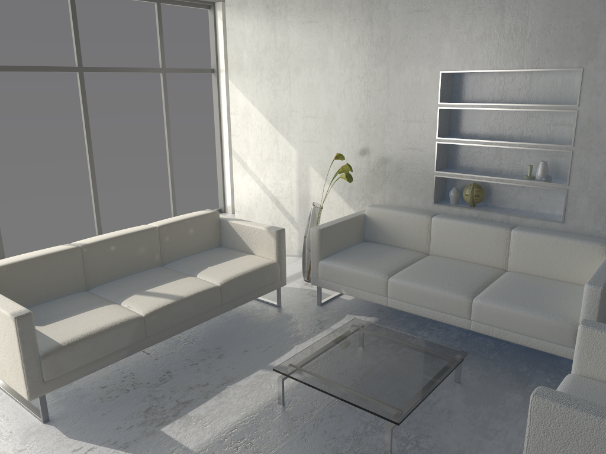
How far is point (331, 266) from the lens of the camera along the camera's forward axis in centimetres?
371

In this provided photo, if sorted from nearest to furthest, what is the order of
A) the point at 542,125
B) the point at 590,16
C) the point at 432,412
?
1. the point at 432,412
2. the point at 590,16
3. the point at 542,125

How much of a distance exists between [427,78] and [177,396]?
276 centimetres

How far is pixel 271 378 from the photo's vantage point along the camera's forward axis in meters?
2.96

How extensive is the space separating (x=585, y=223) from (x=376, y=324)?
153cm

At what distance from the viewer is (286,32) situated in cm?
456

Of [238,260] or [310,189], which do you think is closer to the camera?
[238,260]

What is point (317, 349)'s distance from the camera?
2.88m

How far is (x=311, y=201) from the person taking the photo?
4799 millimetres

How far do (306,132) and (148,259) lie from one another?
6.09 feet

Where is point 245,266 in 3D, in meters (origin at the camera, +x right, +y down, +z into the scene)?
(-0.40, 0.27, 3.63)

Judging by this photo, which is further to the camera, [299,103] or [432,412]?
[299,103]

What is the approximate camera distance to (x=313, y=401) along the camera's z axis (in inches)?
108

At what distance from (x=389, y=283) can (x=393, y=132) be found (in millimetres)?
1314

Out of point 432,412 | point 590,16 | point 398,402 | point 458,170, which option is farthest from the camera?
point 458,170

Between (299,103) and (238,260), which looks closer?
(238,260)

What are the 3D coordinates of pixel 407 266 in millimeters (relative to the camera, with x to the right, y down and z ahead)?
(726, 274, 3647)

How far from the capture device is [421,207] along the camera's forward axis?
4109mm

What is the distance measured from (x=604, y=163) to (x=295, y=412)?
240 centimetres

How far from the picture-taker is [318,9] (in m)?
4.31

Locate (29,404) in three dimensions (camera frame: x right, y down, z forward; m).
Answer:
(-1.42, 0.92, 2.71)

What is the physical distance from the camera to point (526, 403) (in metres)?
2.70

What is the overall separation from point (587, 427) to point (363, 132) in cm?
302
